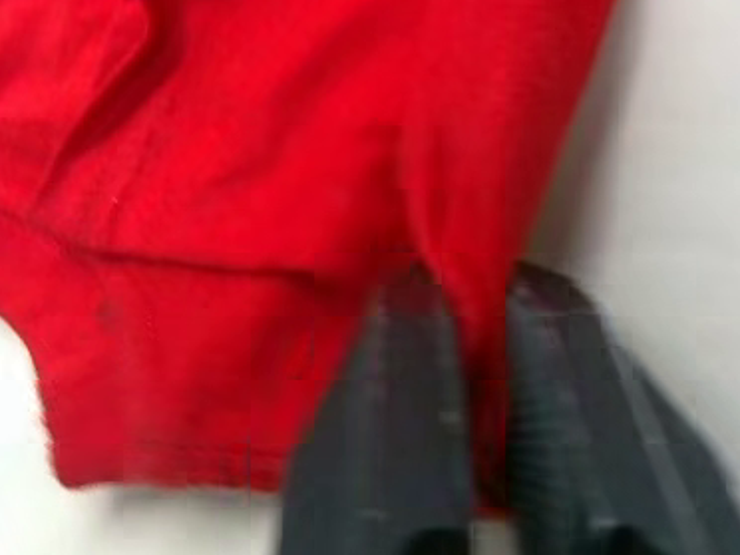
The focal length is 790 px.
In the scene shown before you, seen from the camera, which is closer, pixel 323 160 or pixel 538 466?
pixel 538 466

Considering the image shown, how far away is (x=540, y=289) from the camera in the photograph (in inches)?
3.14

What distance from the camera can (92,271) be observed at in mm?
135

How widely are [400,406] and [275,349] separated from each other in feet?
0.133

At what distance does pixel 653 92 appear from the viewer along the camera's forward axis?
9.5 centimetres

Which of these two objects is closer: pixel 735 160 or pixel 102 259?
pixel 735 160

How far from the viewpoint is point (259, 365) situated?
0.104 meters

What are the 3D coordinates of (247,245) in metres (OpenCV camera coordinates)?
(-0.017, -0.005, 0.110)

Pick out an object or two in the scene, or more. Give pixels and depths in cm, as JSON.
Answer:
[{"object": "pinched red cloth", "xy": [466, 309], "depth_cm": 8.3}]

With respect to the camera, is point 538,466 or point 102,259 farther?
point 102,259

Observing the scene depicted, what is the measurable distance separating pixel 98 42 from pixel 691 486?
13.2 centimetres

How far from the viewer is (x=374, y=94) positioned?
10.8 centimetres

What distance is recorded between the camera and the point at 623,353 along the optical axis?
7.2 cm

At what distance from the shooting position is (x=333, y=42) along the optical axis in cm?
11.5

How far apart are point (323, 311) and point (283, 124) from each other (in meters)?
0.031

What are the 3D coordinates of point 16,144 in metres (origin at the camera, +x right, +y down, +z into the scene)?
(-0.070, -0.026, 0.154)

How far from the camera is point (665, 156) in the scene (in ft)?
0.303
